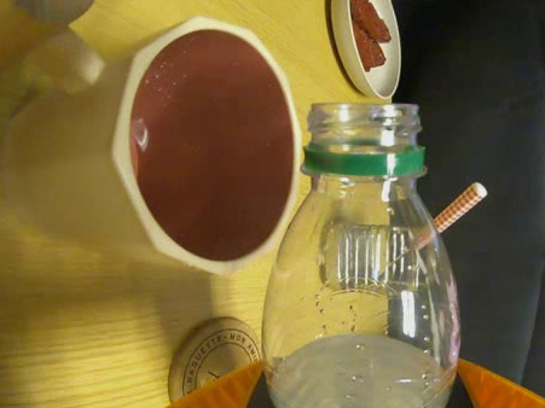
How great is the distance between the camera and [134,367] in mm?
199

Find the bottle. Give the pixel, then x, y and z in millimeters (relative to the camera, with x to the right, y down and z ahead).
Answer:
[360,318], at (21, 33, 93)

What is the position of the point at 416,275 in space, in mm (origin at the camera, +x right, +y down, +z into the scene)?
(35, 21, 92)

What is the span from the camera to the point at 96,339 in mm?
185

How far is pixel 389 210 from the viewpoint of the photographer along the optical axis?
0.303ft

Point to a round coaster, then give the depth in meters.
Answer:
(209, 360), 0.240 meters

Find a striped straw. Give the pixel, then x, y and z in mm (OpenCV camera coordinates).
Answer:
(459, 207), at (147, 3, 288)

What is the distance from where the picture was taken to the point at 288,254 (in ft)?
0.34

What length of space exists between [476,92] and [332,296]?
24.30 inches

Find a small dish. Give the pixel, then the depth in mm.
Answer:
(366,35), 473 mm

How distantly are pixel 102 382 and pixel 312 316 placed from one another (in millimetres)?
154

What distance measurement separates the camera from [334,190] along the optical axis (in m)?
0.10

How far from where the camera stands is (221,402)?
11.2 centimetres

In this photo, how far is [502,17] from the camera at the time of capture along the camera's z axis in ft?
1.77

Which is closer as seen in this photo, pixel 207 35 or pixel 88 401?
pixel 207 35

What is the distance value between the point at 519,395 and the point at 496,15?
717 millimetres

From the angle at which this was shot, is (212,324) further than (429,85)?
No

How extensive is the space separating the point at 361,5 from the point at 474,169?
1.113 ft

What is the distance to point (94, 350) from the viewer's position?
182 millimetres

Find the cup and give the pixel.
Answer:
(185, 143)

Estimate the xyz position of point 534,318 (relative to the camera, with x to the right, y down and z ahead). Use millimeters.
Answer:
(400, 213, 498)

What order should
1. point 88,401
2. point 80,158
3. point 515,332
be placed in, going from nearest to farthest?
point 80,158 → point 88,401 → point 515,332
